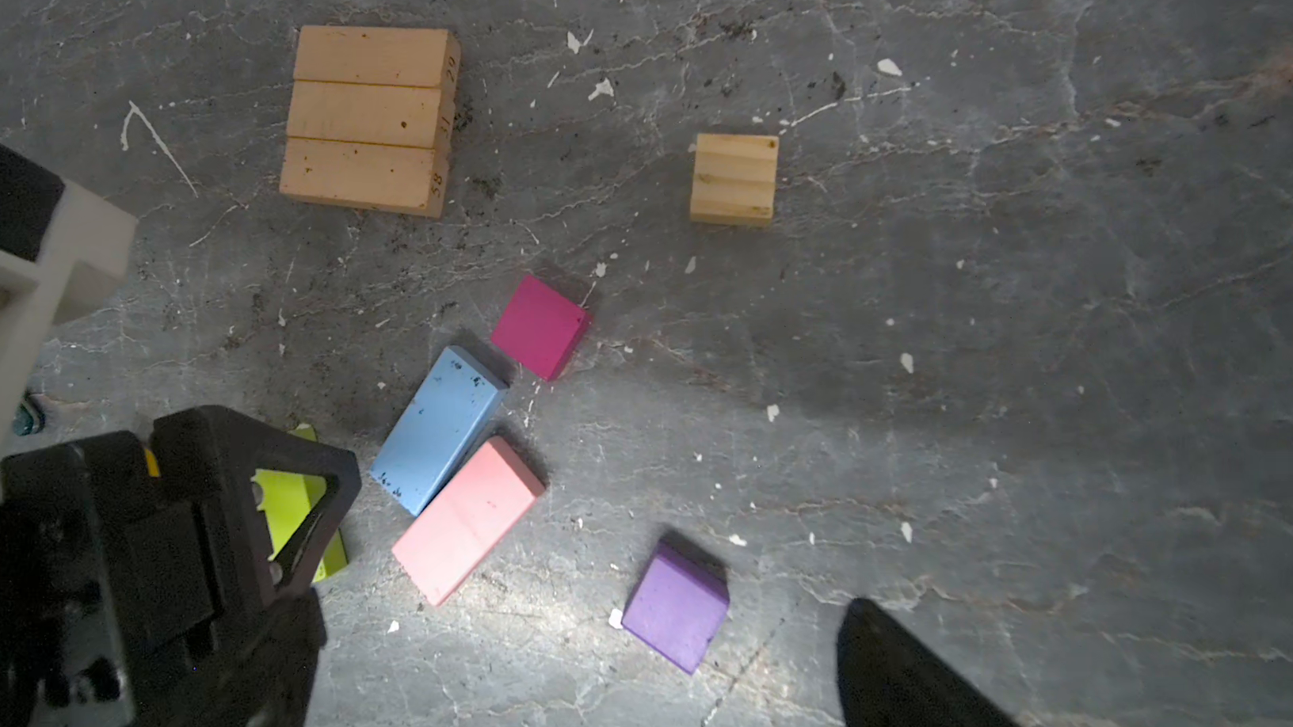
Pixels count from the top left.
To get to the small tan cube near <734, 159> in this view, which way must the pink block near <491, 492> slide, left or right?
right
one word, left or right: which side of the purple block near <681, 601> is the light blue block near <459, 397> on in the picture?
left
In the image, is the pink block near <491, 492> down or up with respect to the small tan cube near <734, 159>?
down
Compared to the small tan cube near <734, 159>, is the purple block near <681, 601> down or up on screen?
down
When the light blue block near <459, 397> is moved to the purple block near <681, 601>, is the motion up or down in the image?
down
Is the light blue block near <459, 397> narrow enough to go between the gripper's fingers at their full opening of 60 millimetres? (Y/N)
Y
